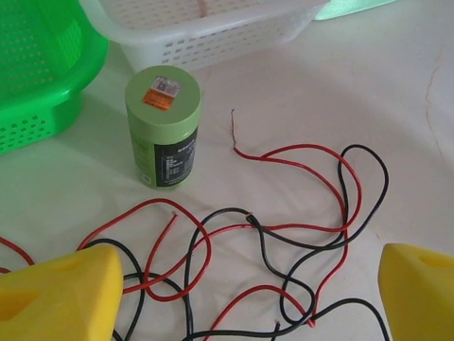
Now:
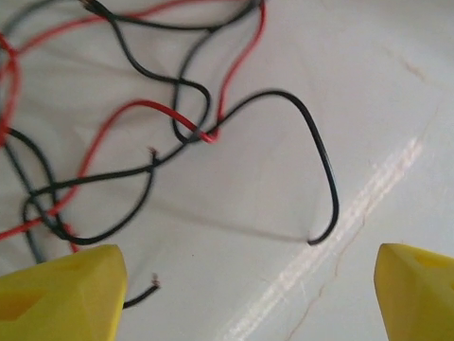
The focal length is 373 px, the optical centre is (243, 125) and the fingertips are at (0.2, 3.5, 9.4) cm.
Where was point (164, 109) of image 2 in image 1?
[287, 295]
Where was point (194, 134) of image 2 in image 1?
[303, 317]
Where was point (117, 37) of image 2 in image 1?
[260, 240]
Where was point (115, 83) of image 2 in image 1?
[246, 270]
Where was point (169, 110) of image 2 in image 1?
[291, 297]
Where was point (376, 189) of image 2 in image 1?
out of view
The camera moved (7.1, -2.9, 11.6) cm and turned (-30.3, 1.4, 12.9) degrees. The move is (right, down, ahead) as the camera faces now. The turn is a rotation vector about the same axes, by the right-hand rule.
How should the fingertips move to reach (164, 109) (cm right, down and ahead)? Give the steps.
Same point in image 1: (287, 295)
Lens distortion: small
With the camera's turn undone = (287, 295) rotated by (30.3, -1.4, -12.9) degrees = (287, 77)
Disparity in x = 287 − 164 = 123 px
Pixels from centre = 287 − 243 = 44 px
Depth = (focal length × move right − pixels from centre × move ahead) / disparity = (373 × 7.1 − 44 × 11.6) / 123 = (2648.3 − 510.4) / 123 = 2137.9 / 123 = 17.4 cm
Right of the camera = (x − centre x) × depth / focal length = (164 − 243) × 17.4 / 373 = -3.7 cm
Down from the camera = (y − centre y) × depth / focal length = (109 − 125) × 17.4 / 373 = -0.7 cm
From the fingertips = (right, down, depth) − fingertips = (-3.7, -0.7, 17.4) − (0.2, 3.5, 9.4) = (-3.9, -4.2, 8.0) cm
Between the fingers? no
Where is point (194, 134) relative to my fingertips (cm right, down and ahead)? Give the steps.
Same point in image 1: (303, 317)
Lens distortion: small
With the camera's turn undone = (303, 317) rotated by (30.3, -1.4, -12.9) degrees = (304, 91)
Disparity in x = 304 − 194 = 110 px
Pixels from centre = 304 − 243 = 61 px
Depth = (focal length × move right − pixels from centre × move ahead) / disparity = (373 × 7.1 − 61 × 11.6) / 110 = (2648.3 − 707.6) / 110 = 1940.7 / 110 = 17.6 cm
Right of the camera = (x − centre x) × depth / focal length = (194 − 243) × 17.6 / 373 = -2.3 cm
Down from the camera = (y − centre y) × depth / focal length = (134 − 125) × 17.6 / 373 = 0.4 cm
From the fingertips = (right, down, depth) − fingertips = (-2.3, 0.4, 17.6) − (0.2, 3.5, 9.4) = (-2.5, -3.1, 8.2) cm
Between the fingers? no
